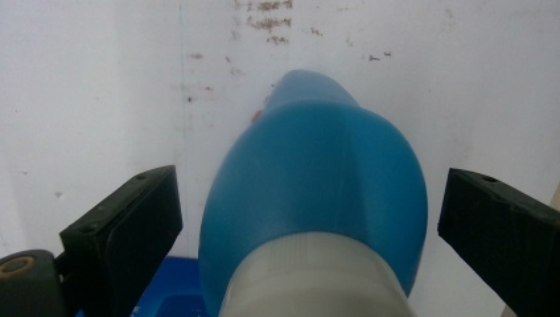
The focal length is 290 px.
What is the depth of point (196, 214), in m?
0.244
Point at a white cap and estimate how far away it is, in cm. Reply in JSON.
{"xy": [312, 274], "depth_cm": 4.1}
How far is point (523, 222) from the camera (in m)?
0.065
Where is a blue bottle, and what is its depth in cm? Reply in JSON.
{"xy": [320, 175], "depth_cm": 5.5}
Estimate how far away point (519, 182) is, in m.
0.234
